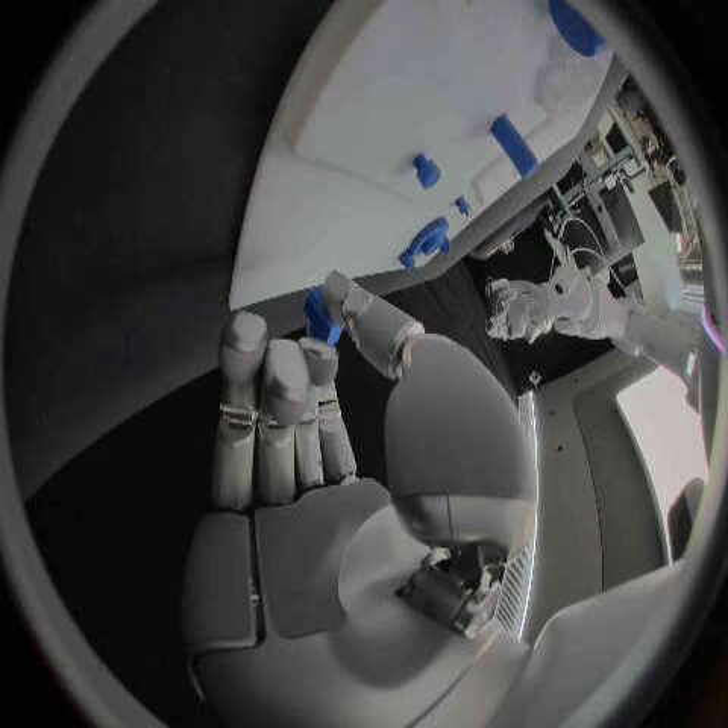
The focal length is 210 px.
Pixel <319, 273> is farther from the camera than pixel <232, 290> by 61 mm.
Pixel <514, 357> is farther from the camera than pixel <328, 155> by 2501 mm.
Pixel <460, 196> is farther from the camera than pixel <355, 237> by 30 mm.
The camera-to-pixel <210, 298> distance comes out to 120 mm.
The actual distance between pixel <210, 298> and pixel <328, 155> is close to 110 mm.
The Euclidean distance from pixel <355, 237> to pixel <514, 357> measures 3386 mm.
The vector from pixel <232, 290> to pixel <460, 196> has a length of 253 mm.
